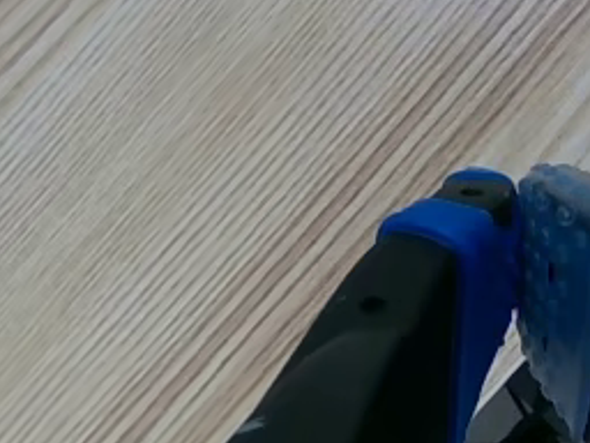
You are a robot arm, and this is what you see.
1. Camera-to-point at (1,305) range? Use centimetres. No need to be exact.
21 centimetres
2. Check if the point at (372,347) is closer to camera than the point at (130,229). Yes or no?
yes
3. From the camera, how far is the point at (429,139)? Use centimetres. No need to be exact.
19 centimetres
4. please estimate depth for the point at (185,245)
Use centimetres. No need to be exact.
20 centimetres
5. What's the z-distance of the point at (107,164) from the camera? Use centimetres. No need to be exact.
21 centimetres
